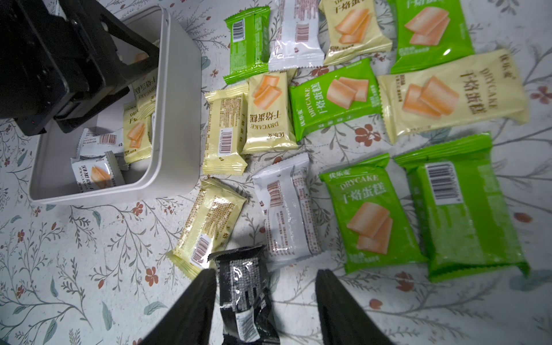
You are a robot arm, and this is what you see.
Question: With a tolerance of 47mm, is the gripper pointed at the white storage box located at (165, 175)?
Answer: No.

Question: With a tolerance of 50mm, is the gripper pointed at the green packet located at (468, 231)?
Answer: No.

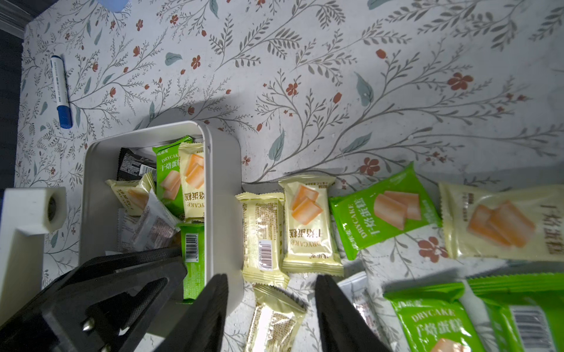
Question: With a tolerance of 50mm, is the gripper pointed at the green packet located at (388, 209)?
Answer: No.

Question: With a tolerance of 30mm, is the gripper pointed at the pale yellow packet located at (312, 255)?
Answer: No.

